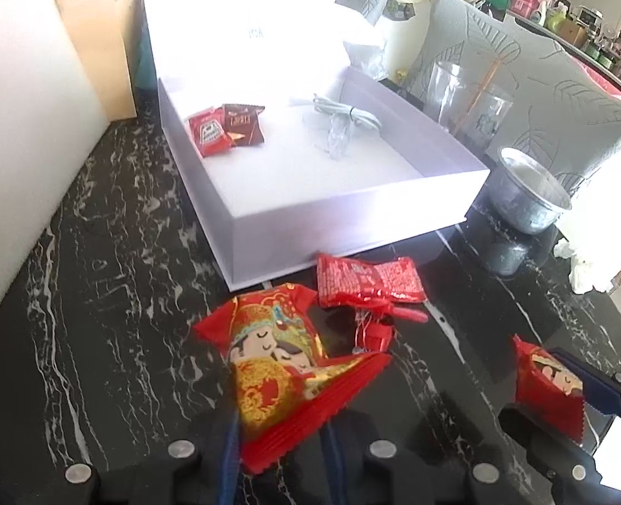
What is the distance between the camera and the spot at (500, 192)? In centimetres, please. Format: JSON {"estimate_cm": 30.2}
which is nearer, the spot at (128, 92) or the spot at (173, 212)
Format: JSON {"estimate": "spot at (173, 212)"}
Would you say the spot at (322, 38) is behind the spot at (540, 244), depth-wise, from the camera's view? Format: JSON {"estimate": true}
What's the camera's distance to the spot at (479, 210)? In centimetres, please. Format: JSON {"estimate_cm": 31.9}
What's the distance to the spot at (346, 152) from the camera position? In centimetres, please. Format: JSON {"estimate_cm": 32.6}
